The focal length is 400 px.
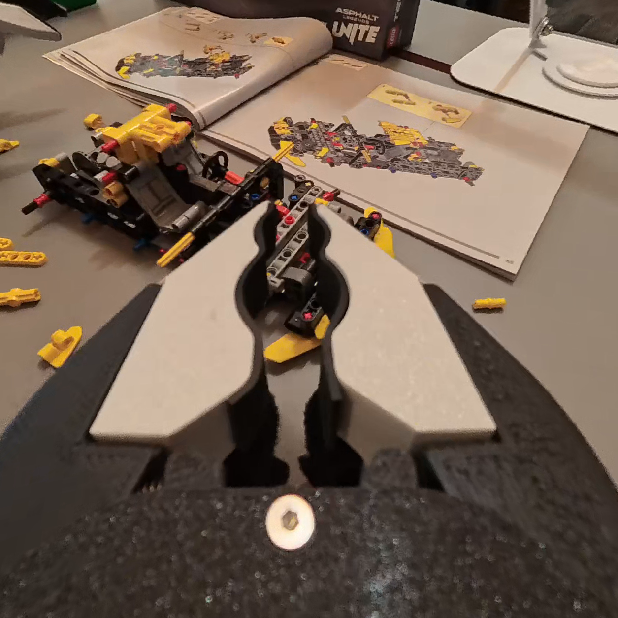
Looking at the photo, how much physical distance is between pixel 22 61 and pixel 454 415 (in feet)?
1.82

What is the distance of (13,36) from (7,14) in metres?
0.30

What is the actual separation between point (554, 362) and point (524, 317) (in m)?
0.03

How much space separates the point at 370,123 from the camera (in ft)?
1.05

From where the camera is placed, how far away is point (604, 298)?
22.7cm

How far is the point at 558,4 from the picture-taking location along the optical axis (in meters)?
2.09

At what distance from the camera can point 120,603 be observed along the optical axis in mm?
48

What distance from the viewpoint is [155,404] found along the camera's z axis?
7.1 centimetres

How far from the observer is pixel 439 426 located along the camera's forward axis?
69 mm

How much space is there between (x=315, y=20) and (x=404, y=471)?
45.0 cm

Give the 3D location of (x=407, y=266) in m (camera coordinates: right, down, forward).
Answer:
(0.059, -0.028, 0.240)

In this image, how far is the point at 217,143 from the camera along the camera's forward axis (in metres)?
0.31

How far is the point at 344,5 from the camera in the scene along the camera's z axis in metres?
0.36

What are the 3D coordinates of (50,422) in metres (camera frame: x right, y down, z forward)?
(-0.043, 0.018, 0.068)

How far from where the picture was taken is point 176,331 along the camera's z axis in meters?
0.08

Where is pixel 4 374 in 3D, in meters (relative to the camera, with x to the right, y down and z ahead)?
(-0.153, 0.030, 0.202)
